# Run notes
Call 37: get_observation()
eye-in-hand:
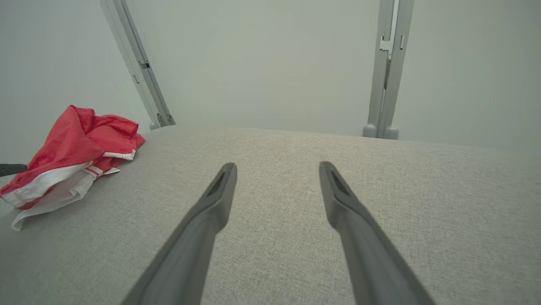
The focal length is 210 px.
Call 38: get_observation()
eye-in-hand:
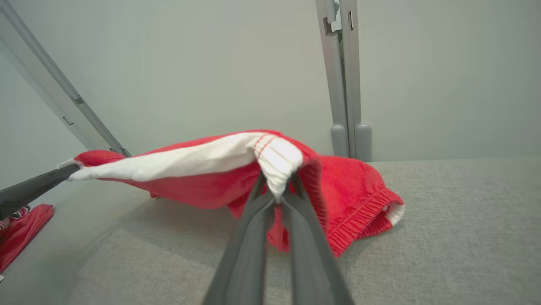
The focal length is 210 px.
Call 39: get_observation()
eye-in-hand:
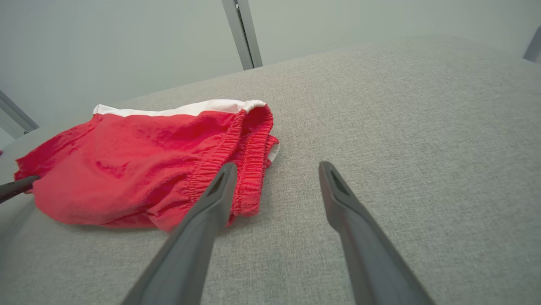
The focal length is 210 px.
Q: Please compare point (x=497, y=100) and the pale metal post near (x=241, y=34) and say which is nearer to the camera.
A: point (x=497, y=100)
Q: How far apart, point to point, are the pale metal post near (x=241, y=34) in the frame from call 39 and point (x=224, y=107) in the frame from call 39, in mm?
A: around 582 millimetres
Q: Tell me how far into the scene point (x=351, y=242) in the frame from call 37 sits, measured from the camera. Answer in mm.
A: around 72 millimetres
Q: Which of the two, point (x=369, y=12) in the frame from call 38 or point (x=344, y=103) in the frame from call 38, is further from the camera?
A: point (x=344, y=103) in the frame from call 38
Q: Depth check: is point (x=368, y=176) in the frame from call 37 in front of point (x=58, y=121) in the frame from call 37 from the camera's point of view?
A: yes
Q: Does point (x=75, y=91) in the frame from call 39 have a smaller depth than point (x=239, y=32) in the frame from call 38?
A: no
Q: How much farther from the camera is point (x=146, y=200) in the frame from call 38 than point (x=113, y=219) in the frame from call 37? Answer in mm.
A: 65 millimetres
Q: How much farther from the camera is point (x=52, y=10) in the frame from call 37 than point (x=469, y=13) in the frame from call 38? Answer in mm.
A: 255 millimetres
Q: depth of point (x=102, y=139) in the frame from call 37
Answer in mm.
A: around 395 millimetres
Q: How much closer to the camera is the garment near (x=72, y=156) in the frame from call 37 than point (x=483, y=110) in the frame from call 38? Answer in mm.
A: 125 millimetres
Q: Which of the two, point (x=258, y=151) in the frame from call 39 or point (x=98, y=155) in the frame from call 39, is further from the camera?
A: point (x=98, y=155) in the frame from call 39
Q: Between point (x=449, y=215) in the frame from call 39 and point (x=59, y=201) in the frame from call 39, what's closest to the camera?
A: point (x=449, y=215) in the frame from call 39
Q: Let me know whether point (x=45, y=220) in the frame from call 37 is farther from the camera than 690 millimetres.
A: no
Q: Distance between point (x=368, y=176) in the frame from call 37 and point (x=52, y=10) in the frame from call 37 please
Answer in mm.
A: around 993 millimetres
